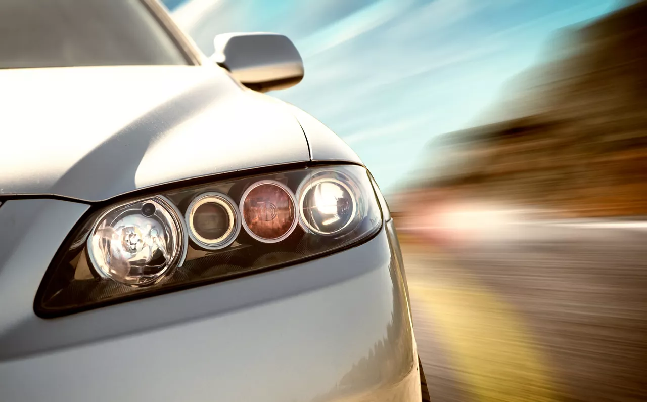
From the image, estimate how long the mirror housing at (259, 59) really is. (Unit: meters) 0.21 m
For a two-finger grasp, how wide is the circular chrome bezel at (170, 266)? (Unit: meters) 0.14 m
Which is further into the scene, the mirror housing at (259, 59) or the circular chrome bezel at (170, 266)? The mirror housing
